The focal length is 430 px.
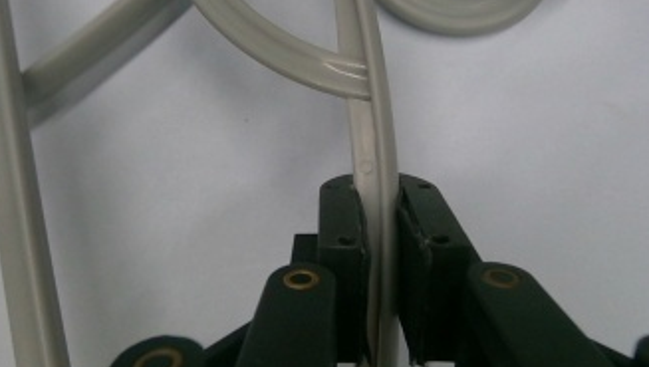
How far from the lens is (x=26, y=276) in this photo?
0.298ft

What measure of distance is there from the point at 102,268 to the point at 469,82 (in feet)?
0.391

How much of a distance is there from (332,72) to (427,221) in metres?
0.040

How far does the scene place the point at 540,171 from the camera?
0.403ft

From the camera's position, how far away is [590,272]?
0.118m

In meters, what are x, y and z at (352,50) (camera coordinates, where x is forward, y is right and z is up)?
(0.100, 0.006, 0.031)

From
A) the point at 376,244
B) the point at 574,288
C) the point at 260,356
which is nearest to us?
the point at 260,356

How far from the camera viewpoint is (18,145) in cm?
9.8

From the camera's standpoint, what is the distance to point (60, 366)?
88mm

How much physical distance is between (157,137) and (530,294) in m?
0.107

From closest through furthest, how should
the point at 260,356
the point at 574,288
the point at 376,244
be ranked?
the point at 260,356 < the point at 376,244 < the point at 574,288

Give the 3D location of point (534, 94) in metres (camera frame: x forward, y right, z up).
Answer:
(0.127, 0.063, 0.027)

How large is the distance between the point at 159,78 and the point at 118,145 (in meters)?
0.024

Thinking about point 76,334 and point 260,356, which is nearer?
point 260,356

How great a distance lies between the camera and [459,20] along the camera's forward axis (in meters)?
0.127

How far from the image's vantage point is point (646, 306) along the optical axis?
0.116 meters

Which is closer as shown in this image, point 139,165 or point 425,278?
point 425,278

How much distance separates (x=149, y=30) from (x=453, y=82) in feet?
0.309

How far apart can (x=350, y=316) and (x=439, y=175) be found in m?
0.061

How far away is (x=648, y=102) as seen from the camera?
0.125 m

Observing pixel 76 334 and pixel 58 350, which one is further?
pixel 76 334

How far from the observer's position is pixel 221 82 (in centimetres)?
13.0

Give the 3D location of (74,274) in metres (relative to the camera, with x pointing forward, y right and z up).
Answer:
(0.121, -0.070, -0.026)
